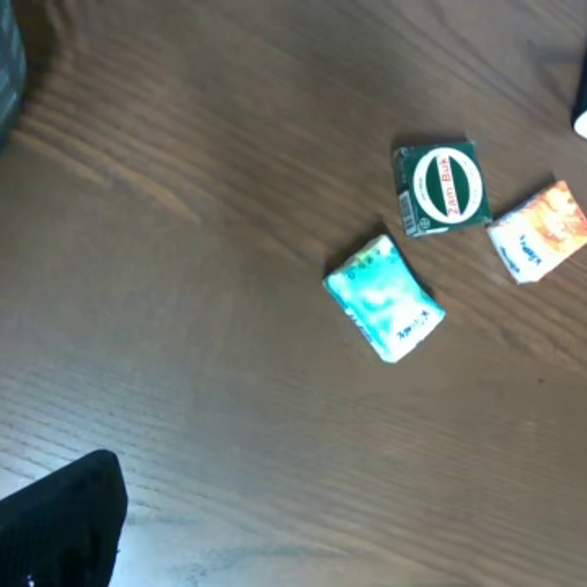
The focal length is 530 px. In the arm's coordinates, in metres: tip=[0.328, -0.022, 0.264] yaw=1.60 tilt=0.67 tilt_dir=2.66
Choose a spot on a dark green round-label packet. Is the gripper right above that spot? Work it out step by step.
Dark green round-label packet: at (439, 188)
Going straight down, the gripper lands at: (222, 389)
Offset right in the image ≈ 0.145 m
Offset up in the image ≈ 0.146 m
Image right, in the arm's axes = (cos(yaw), sin(yaw)) = (cos(1.60), sin(1.60)) = (-0.029, 1.000)
Image up, in the arm's axes = (-sin(yaw), cos(yaw)) = (-1.000, -0.029)
Move = offset right × image right + offset up × image up = 0.145 × (-0.029, 1.000) + 0.146 × (-1.000, -0.029) = (-0.150, 0.141) m
New position = tip + move = (0.328, -0.022) + (-0.150, 0.141) = (0.178, 0.119) m
Length of the move = √((-0.150)² + 0.141²) = 0.206 m
Lined up (within 0.02 m)? 0.206 ≥ 0.02, so no
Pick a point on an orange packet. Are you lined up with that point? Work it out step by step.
Orange packet: at (542, 232)
Going straight down, the gripper lands at: (222, 389)
Offset right in the image ≈ 0.233 m
Offset up in the image ≈ 0.120 m
Image right, in the arm's axes = (cos(yaw), sin(yaw)) = (cos(1.60), sin(1.60)) = (-0.029, 1.000)
Image up, in the arm's axes = (-sin(yaw), cos(yaw)) = (-1.000, -0.029)
Move = offset right × image right + offset up × image up = 0.233 × (-0.029, 1.000) + 0.120 × (-1.000, -0.029) = (-0.127, 0.230) m
New position = tip + move = (0.328, -0.022) + (-0.127, 0.230) = (0.201, 0.208) m
Length of the move = √((-0.127)² + 0.230²) = 0.263 m
Lined up (within 0.02 m)? 0.263 ≥ 0.02, so no
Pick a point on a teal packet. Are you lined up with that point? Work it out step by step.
Teal packet: at (385, 297)
Going straight down, the gripper lands at: (222, 389)
Offset right in the image ≈ 0.101 m
Offset up in the image ≈ 0.062 m
Image right, in the arm's axes = (cos(yaw), sin(yaw)) = (cos(1.60), sin(1.60)) = (-0.029, 1.000)
Image up, in the arm's axes = (-sin(yaw), cos(yaw)) = (-1.000, -0.029)
Move = offset right × image right + offset up × image up = 0.101 × (-0.029, 1.000) + 0.062 × (-1.000, -0.029) = (-0.065, 0.099) m
New position = tip + move = (0.328, -0.022) + (-0.065, 0.099) = (0.263, 0.077) m
Length of the move = √((-0.065)² + 0.099²) = 0.118 m
Lined up (within 0.02 m)? 0.118 ≥ 0.02, so no
